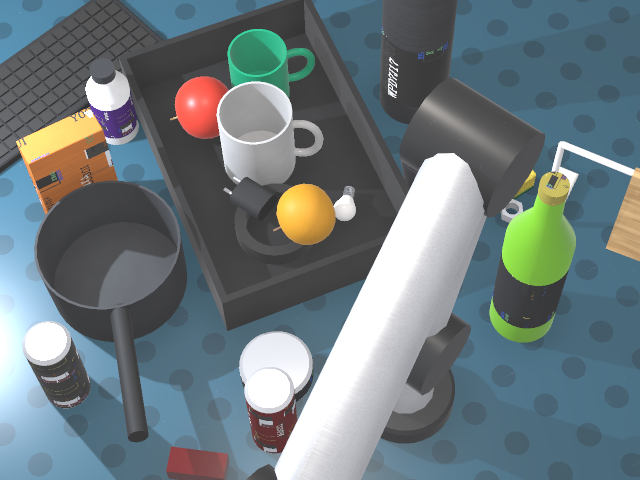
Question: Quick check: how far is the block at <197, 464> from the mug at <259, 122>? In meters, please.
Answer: 0.46 meters.

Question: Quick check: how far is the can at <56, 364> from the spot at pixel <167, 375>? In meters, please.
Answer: 0.17 meters.

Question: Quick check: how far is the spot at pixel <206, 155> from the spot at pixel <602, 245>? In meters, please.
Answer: 0.51 meters.

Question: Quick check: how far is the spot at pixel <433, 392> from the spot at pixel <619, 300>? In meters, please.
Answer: 0.27 meters.

